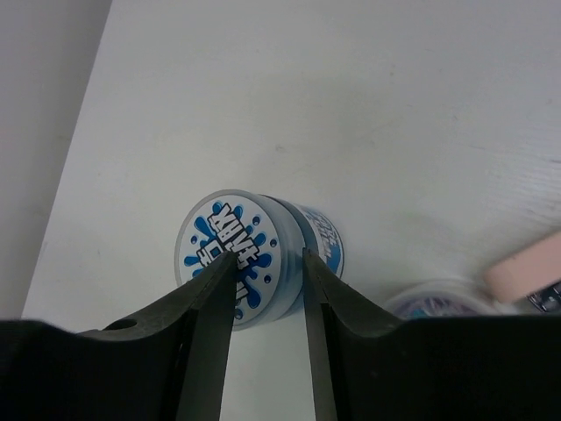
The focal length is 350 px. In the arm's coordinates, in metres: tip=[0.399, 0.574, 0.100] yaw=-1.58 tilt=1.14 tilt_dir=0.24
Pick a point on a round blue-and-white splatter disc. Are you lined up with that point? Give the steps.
Round blue-and-white splatter disc: pixel (259, 239)
Where the gripper would land if lowered straight down: (270, 257)
Offset right in the picture ≈ 0.000 m
Offset up in the picture ≈ 0.007 m
Picture right, in the arm's axes = (cos(yaw), sin(yaw)) = (cos(-1.58), sin(-1.58)) = (-0.009, -1.000)
Picture up, in the arm's axes = (-sin(yaw), cos(yaw)) = (1.000, -0.009)
Move = offset right × picture right + offset up × picture up = 0.000 × (-0.009, -1.000) + 0.007 × (1.000, -0.009) = (0.007, 0.000) m
New position = tip + move = (0.399, 0.574) + (0.007, 0.000) = (0.406, 0.574) m
Length of the move = √(0.007² + 0.000²) = 0.007 m
Lined up (within 0.02 m)? 0.007 < 0.02, so yes
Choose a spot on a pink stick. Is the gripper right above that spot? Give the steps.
Pink stick: pixel (524, 267)
Where the gripper would land if lowered straight down: (270, 257)
Offset right in the picture ≈ 0.095 m
Offset up in the picture ≈ -0.006 m
Picture right, in the arm's axes = (cos(yaw), sin(yaw)) = (cos(-1.58), sin(-1.58)) = (-0.009, -1.000)
Picture up, in the arm's axes = (-sin(yaw), cos(yaw)) = (1.000, -0.009)
Move = offset right × picture right + offset up × picture up = 0.095 × (-0.009, -1.000) + (-0.006) × (1.000, -0.009) = (-0.007, -0.095) m
New position = tip + move = (0.399, 0.574) + (-0.007, -0.095) = (0.392, 0.479) m
Length of the move = √((-0.007)² + (-0.095)²) = 0.095 m
Lined up (within 0.02 m)? 0.095 ≥ 0.02, so no
